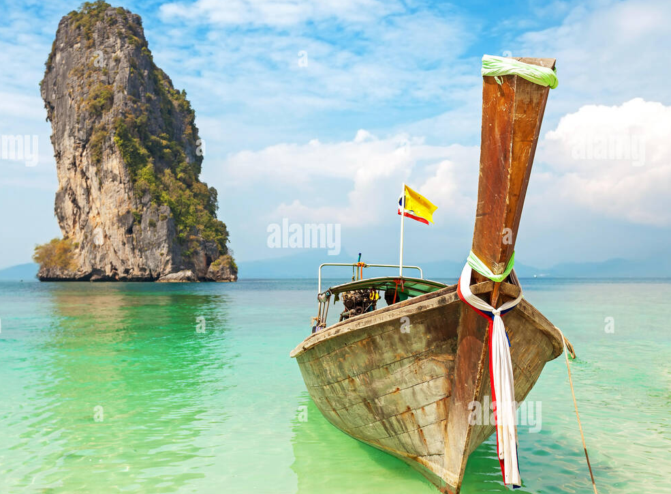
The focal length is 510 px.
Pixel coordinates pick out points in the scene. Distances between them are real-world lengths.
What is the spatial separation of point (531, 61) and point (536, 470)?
514 centimetres

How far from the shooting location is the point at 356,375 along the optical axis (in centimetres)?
580

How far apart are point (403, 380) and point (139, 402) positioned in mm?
6756

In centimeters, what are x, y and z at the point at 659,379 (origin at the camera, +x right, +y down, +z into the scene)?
(797, 328, 1289)

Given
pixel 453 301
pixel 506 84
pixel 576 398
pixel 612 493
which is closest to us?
pixel 506 84

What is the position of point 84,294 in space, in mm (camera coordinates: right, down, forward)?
(-25918, 4914, 50500)

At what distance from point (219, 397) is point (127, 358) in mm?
5901

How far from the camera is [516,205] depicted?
4.37 m

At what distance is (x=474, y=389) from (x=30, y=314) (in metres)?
32.2

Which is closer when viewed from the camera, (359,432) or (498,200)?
(498,200)

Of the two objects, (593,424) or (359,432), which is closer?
(359,432)

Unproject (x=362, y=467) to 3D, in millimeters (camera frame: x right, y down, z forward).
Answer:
(347, 2920, 6616)

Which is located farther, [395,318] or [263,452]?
[263,452]

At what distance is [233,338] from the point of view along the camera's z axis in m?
20.4

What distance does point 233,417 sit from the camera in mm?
9073

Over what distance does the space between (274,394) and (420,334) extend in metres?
6.81

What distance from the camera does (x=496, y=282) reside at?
4.66 meters

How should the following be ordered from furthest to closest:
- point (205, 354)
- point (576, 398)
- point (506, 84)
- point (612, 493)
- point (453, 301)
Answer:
point (205, 354)
point (576, 398)
point (612, 493)
point (453, 301)
point (506, 84)

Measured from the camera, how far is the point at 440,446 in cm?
542

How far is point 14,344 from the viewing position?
1747 centimetres

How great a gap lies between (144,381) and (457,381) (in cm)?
929

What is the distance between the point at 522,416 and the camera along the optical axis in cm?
926

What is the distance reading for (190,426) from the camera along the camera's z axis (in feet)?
27.8
